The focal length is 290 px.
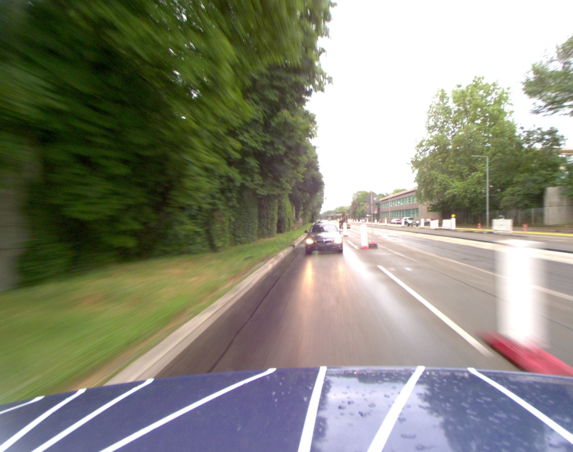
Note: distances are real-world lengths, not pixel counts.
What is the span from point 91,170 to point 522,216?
54353 millimetres

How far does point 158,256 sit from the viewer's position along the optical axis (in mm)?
12402

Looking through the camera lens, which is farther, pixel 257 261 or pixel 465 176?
pixel 465 176

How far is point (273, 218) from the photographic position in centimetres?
2324

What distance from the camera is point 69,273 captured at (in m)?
9.46

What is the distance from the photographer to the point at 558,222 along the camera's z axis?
3041cm

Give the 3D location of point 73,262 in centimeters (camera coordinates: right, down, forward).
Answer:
(-628, 108, 963)

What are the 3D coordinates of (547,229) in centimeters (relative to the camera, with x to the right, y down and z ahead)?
(3075, 39, 3014)

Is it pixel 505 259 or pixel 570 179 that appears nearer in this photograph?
pixel 505 259

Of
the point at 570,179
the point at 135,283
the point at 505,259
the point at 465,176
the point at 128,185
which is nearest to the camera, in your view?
the point at 135,283

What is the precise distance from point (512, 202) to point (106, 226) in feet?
142

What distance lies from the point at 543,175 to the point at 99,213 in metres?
46.1

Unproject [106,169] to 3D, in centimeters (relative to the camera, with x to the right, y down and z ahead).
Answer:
(-440, -140, 787)

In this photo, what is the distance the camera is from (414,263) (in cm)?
1046

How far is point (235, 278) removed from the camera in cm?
780

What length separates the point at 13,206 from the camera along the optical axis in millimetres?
7912

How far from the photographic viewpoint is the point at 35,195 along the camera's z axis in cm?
806

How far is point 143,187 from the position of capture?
10.0m

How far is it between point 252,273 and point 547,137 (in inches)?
1972

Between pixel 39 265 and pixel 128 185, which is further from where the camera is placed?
pixel 128 185

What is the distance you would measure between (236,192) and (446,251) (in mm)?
12237

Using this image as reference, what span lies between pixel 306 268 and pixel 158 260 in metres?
6.31

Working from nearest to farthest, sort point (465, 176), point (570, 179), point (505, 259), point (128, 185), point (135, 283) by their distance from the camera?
point (135, 283)
point (128, 185)
point (505, 259)
point (570, 179)
point (465, 176)
